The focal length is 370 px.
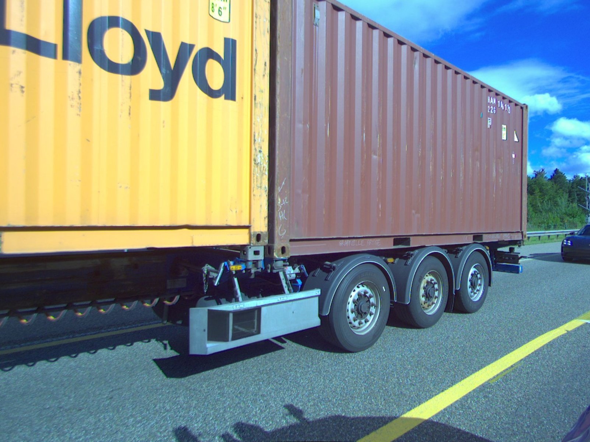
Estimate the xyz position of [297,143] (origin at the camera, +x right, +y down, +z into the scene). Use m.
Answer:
(0.03, -0.72, 3.51)

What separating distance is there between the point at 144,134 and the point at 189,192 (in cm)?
51

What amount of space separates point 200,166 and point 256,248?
821 mm

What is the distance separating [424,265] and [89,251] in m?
3.89

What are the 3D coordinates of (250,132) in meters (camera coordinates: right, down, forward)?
(-0.39, -0.74, 3.20)

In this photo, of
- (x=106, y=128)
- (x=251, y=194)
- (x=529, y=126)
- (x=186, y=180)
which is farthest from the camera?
(x=529, y=126)

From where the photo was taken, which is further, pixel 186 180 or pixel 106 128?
pixel 186 180

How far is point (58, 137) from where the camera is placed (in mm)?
2366

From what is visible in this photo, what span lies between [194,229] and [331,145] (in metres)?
1.64

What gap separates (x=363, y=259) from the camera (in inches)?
160

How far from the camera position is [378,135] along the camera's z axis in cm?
418

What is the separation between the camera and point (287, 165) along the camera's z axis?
339 cm

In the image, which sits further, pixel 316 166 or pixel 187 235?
pixel 316 166

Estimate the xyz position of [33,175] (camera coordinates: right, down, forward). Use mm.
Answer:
(-1546, -264, 2252)

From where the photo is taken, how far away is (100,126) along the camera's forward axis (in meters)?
2.49

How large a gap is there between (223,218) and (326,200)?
116 cm

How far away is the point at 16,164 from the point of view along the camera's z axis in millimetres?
2225

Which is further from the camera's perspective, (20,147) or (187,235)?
(187,235)

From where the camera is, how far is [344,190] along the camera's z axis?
388cm

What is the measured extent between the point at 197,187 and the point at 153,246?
0.54m

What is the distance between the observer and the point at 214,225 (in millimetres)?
3012

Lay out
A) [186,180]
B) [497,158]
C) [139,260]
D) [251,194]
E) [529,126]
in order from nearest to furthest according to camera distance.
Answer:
1. [186,180]
2. [251,194]
3. [139,260]
4. [497,158]
5. [529,126]

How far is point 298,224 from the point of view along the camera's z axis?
3.54 m
